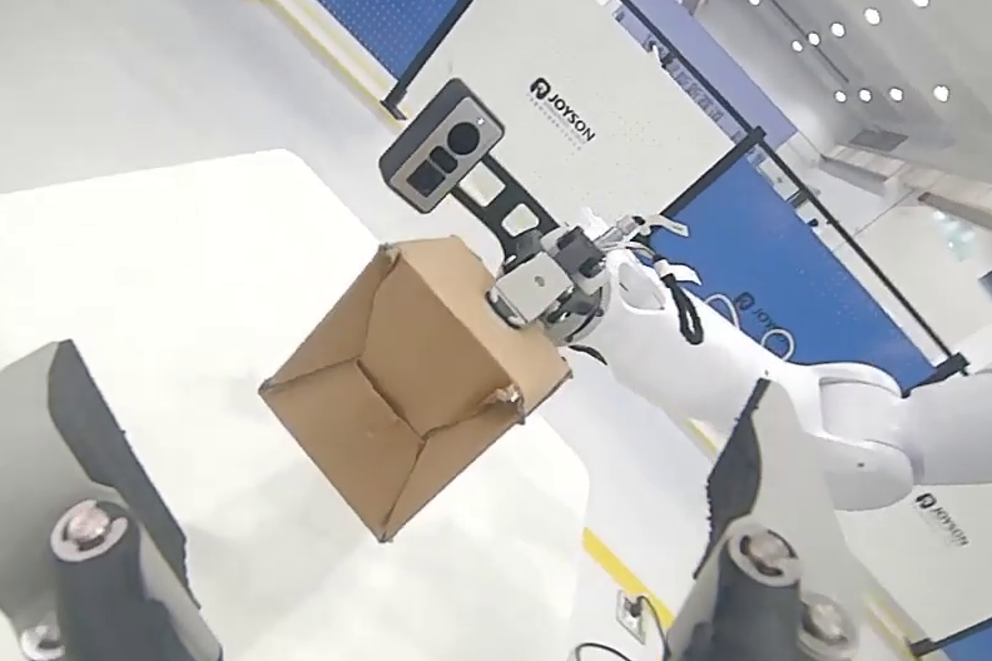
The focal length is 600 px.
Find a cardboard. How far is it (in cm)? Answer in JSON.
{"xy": [411, 376], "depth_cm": 21.8}
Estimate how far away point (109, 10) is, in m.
1.898
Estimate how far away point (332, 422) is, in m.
0.233
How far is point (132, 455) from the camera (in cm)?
9.4
